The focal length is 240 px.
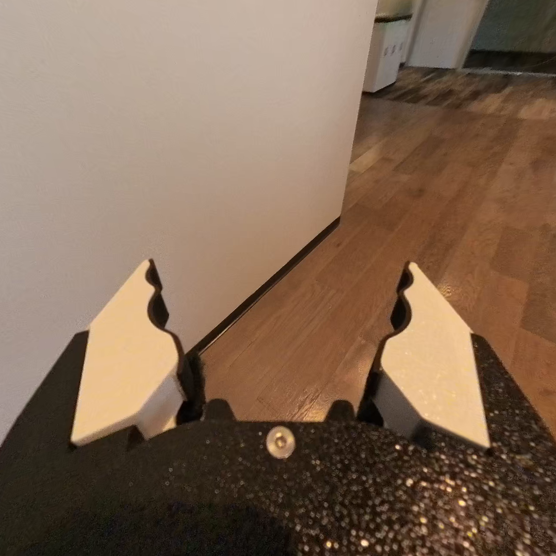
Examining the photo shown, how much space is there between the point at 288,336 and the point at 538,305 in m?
1.13

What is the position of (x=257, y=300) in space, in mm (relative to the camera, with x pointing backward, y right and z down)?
(-1176, -102, 112)

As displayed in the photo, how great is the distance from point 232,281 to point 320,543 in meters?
0.94

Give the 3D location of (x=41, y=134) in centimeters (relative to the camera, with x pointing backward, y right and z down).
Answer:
(-38.3, -38.2, -23.1)

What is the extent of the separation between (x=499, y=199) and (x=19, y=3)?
7.477ft

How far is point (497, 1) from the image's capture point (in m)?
3.80

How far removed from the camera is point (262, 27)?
57.5cm

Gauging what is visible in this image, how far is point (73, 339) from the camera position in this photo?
77mm

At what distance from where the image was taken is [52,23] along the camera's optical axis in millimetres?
341

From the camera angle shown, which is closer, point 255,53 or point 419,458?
point 419,458

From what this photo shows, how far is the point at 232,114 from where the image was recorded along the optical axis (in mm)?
623

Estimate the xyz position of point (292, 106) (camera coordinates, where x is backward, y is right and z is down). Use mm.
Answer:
(-766, 45, -553)

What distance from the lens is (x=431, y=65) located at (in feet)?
14.72

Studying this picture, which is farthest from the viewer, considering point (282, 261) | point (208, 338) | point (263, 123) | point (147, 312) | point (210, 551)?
point (282, 261)

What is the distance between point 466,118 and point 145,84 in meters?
3.54

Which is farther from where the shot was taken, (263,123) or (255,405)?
(255,405)

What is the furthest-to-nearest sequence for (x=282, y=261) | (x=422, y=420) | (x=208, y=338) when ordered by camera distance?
(x=282, y=261) > (x=208, y=338) > (x=422, y=420)

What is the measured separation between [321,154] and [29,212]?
95.6 centimetres

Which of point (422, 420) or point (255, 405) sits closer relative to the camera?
point (422, 420)

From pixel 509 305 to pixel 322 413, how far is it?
3.232ft

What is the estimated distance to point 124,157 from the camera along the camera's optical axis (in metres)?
0.48

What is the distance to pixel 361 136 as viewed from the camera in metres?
2.49

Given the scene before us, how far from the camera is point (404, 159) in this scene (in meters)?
2.10
